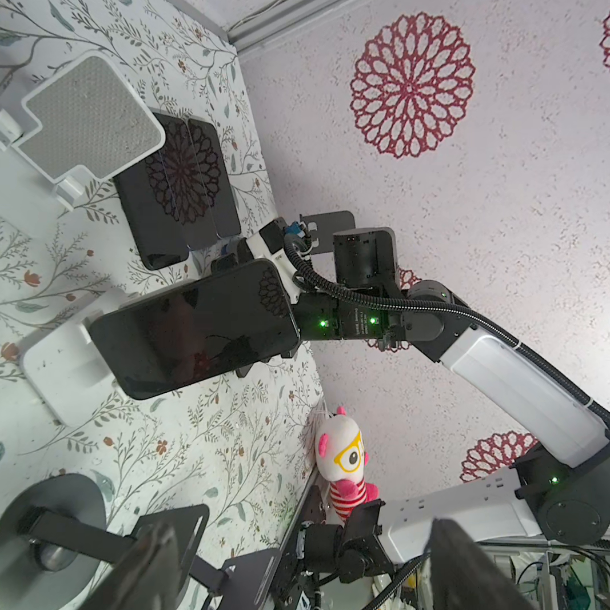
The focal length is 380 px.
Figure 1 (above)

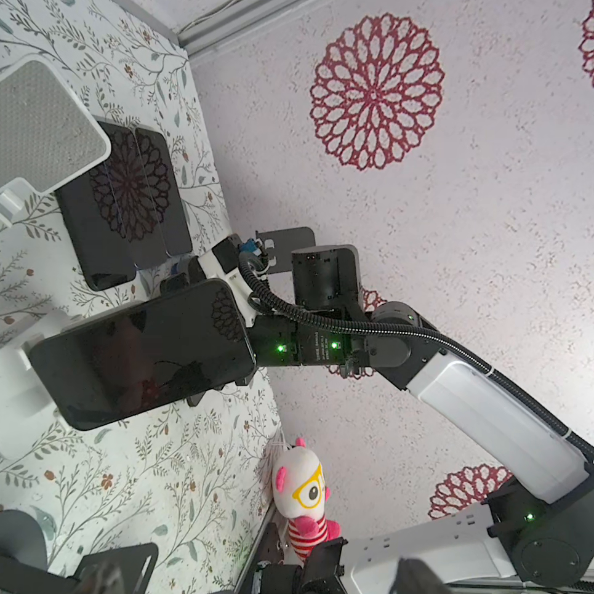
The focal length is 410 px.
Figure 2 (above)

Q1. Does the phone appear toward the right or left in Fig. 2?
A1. Left

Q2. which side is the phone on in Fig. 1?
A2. Left

